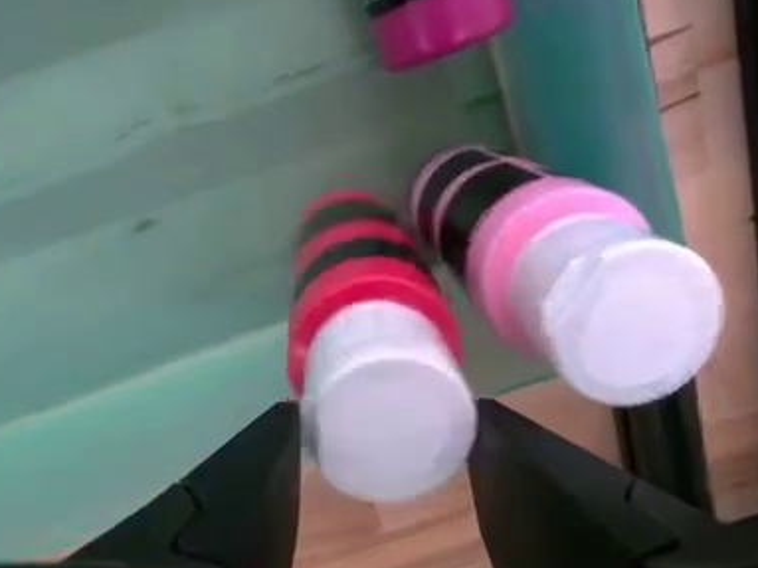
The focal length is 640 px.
Between the pink bottle at 594,293 and the image centre, which has the smaller pixel x-coordinate, the centre or the object? -> the centre
Sweeping upward from the bottom border of the picture, would the white cap at 388,400 be reached before the pink bottle at 594,293? -> yes
If this photo were mirrored horizontally, which would appear on the left, the pink bottle at 594,293 or the white cap at 388,400? -> the pink bottle
